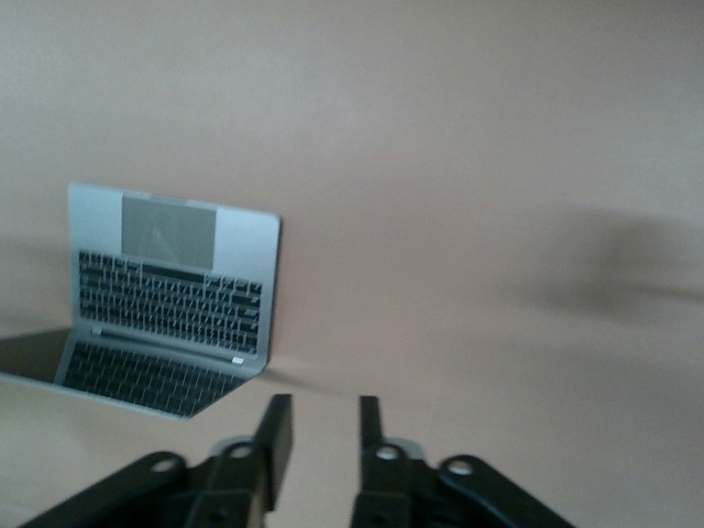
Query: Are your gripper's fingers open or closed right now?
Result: They are open, with a gap between them.
Query: Estimate how far the surface at (356, 483) lies from the laptop at (171, 297) in the physical scene. In centimeters, please.
Result: 36.8
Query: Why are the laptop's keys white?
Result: The laptop's keys are actually black, not white.
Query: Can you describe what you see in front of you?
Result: An open silver laptop with a black keyboard sits on the left of a plain, pale beige surface, with its screen reflecting the keys. My two black gripper fingers reach in from the bottom, and a soft, blurry shadow falls on the right. The rest of the surface looks empty.
